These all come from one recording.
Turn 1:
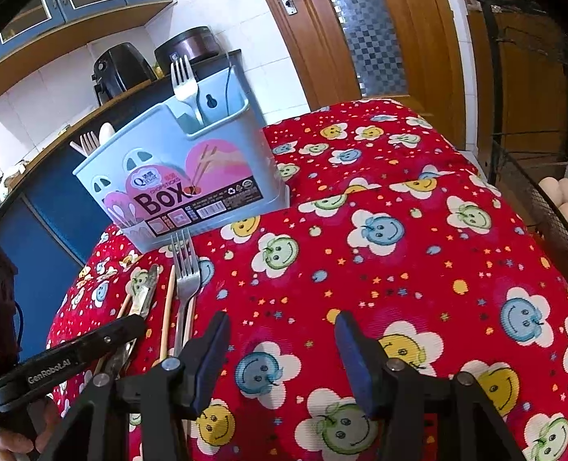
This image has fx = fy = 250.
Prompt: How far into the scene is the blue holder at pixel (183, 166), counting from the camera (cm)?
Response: 18.9cm

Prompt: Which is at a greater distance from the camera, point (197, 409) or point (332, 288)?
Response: Point (332, 288)

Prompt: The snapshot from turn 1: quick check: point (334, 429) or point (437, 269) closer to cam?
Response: Point (334, 429)

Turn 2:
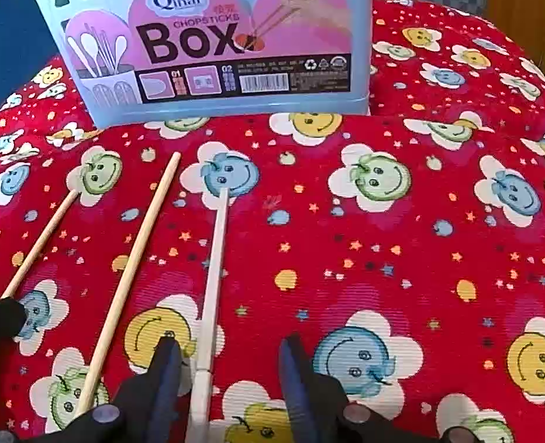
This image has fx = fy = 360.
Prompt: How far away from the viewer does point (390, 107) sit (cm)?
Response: 22.5cm

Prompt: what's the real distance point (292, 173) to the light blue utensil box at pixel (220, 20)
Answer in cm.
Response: 8.6cm

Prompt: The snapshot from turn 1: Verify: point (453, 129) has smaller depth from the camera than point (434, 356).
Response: No

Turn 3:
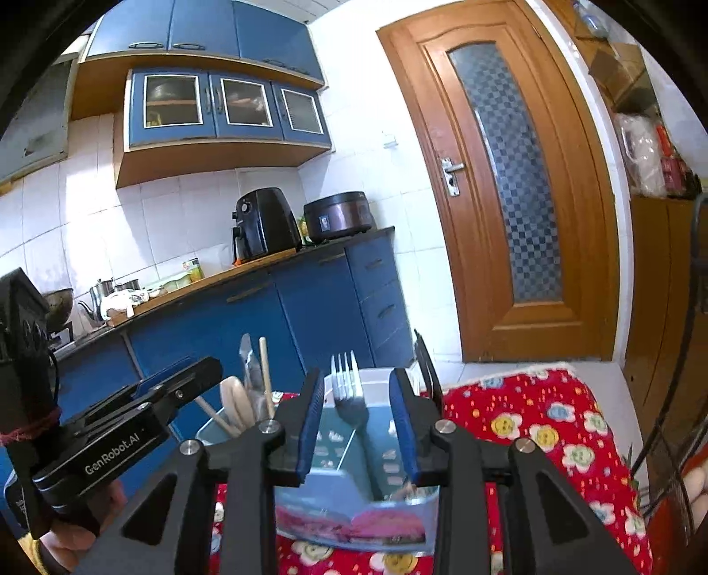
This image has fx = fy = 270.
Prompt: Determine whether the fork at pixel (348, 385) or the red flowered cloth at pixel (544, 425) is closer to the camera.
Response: The fork

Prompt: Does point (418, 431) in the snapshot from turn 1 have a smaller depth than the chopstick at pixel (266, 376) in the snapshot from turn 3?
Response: Yes

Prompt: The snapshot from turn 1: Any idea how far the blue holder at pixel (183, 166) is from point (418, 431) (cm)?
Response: 21.5cm

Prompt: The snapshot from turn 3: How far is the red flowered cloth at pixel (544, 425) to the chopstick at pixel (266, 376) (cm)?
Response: 30.9cm

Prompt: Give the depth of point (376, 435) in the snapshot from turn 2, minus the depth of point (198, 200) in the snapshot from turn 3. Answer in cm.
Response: -97.2cm

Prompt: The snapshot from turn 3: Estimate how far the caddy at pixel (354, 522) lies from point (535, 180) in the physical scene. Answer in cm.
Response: 127.8cm

